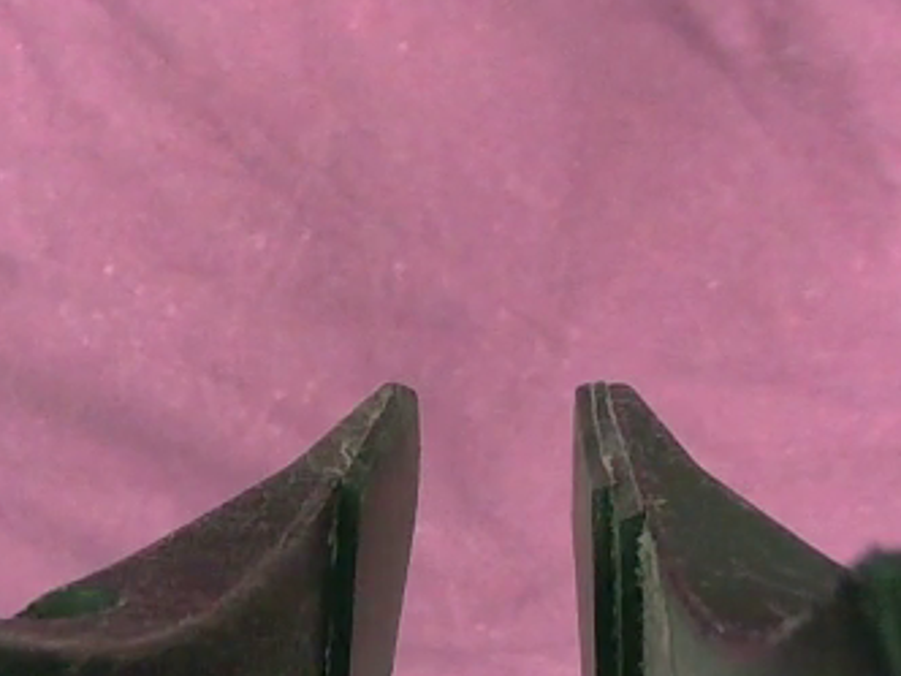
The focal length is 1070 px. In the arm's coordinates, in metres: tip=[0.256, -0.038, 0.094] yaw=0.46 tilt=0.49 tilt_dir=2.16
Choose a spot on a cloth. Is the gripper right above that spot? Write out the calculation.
Cloth: pixel (853, 39)
Going straight down, the gripper lands at: (527, 212)
Offset right in the picture ≈ 0.063 m
Offset up in the picture ≈ 0.038 m
Picture right, in the arm's axes = (cos(yaw), sin(yaw)) = (cos(0.46), sin(0.46)) = (0.896, 0.444)
Picture up, in the arm's axes = (-sin(yaw), cos(yaw)) = (-0.444, 0.896)
Move = offset right × picture right + offset up × picture up = 0.063 × (0.896, 0.444) + 0.038 × (-0.444, 0.896) = (0.040, 0.062) m
New position = tip + move = (0.256, -0.038) + (0.040, 0.062) = (0.296, 0.024) m
Length of the move = √(0.040² + 0.062²) = 0.074 m
Lined up (within 0.02 m)? 0.074 ≥ 0.02, so no
